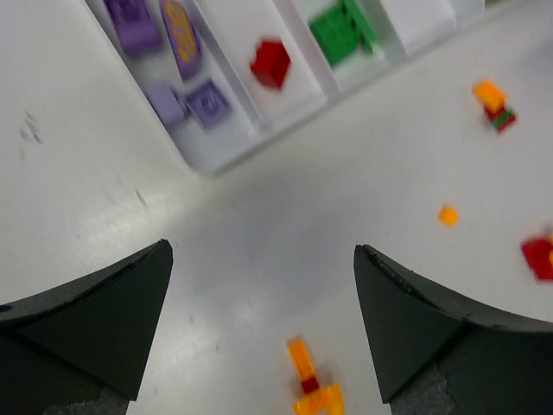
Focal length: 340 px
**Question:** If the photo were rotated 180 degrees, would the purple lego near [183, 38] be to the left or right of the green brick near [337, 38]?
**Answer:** Right

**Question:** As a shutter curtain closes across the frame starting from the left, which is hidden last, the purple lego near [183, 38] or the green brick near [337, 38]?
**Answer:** The green brick

